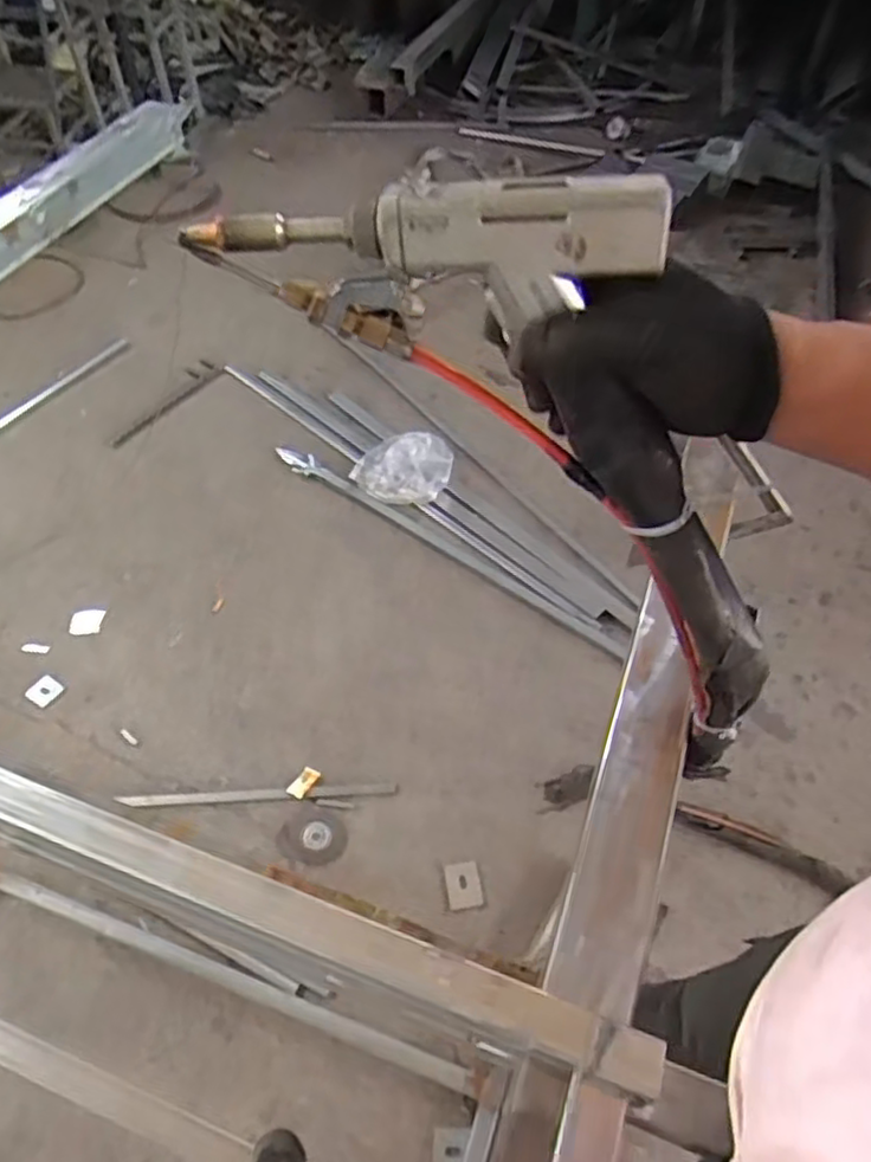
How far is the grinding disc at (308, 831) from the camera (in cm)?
149.4
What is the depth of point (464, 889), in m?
1.44
